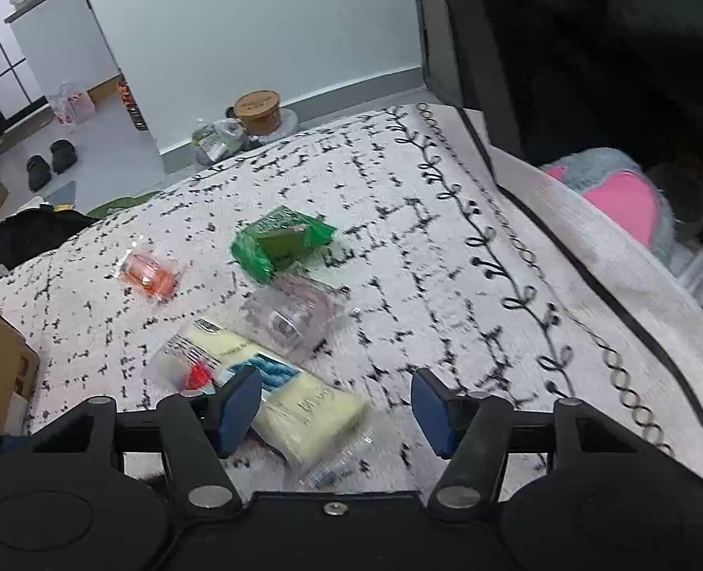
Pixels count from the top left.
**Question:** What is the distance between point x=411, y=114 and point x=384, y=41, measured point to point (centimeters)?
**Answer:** Approximately 106.8 cm.

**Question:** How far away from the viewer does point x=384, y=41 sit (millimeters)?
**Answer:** Approximately 1191 mm.

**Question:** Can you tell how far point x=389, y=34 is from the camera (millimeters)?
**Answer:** Approximately 1176 mm.

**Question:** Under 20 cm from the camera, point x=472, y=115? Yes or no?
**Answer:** No.

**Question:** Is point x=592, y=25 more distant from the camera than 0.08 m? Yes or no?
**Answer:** Yes.

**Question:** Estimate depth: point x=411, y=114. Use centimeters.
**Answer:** Approximately 33.3 cm.

